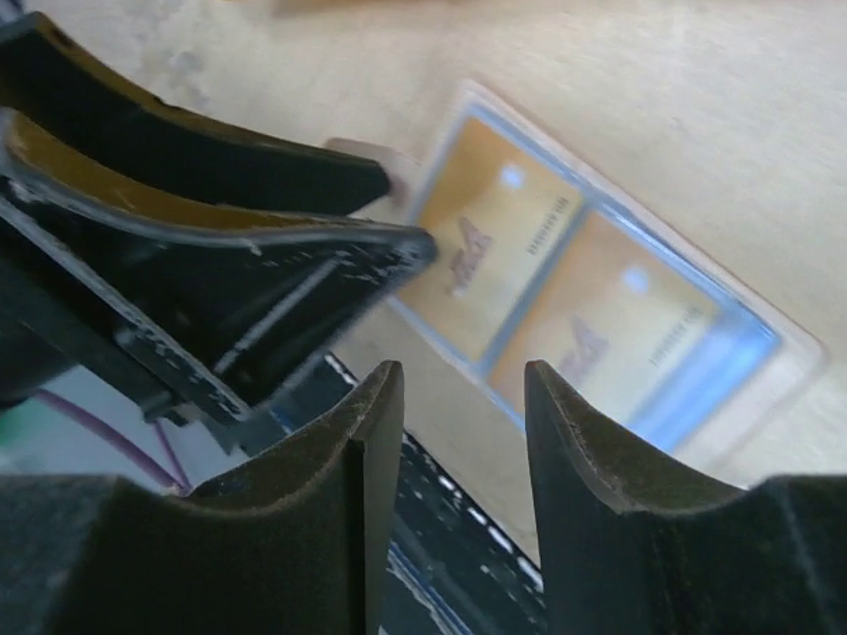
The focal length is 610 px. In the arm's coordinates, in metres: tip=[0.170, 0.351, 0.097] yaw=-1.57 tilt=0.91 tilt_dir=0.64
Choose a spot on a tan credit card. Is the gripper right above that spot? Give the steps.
Tan credit card: pixel (620, 318)
Spot straight below the gripper: (610, 314)
Offset right in the image ≈ 0.004 m
Offset up in the image ≈ 0.000 m
Image right, in the arm's axes = (cos(yaw), sin(yaw)) = (cos(-1.57), sin(-1.57)) = (0.001, -1.000)
Image up, in the arm's axes = (-sin(yaw), cos(yaw)) = (1.000, 0.001)
Move = offset right · image right + offset up · image up = 0.004 · (0.001, -1.000) + 0.000 · (1.000, 0.001) = (0.000, -0.004) m
Target = tip + move = (0.170, 0.351) + (0.000, -0.004) = (0.170, 0.347) m
Length of the move = √(0.000² + (-0.004)²) = 0.004 m
Lined up (within 0.02 m)? 0.004 < 0.02, so yes
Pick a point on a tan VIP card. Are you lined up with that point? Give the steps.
Tan VIP card: pixel (500, 206)
Spot straight below the gripper: (610, 314)
Offset right in the image ≈ -0.048 m
Offset up in the image ≈ 0.037 m
Image right, in the arm's axes = (cos(yaw), sin(yaw)) = (cos(-1.57), sin(-1.57)) = (0.001, -1.000)
Image up, in the arm's axes = (-sin(yaw), cos(yaw)) = (1.000, 0.001)
Move = offset right · image right + offset up · image up = -0.048 · (0.001, -1.000) + 0.037 · (1.000, 0.001) = (0.037, 0.048) m
Target = tip + move = (0.170, 0.351) + (0.037, 0.048) = (0.207, 0.399) m
Length of the move = √(0.037² + 0.048²) = 0.061 m
Lined up (within 0.02 m)? 0.061 ≥ 0.02, so no
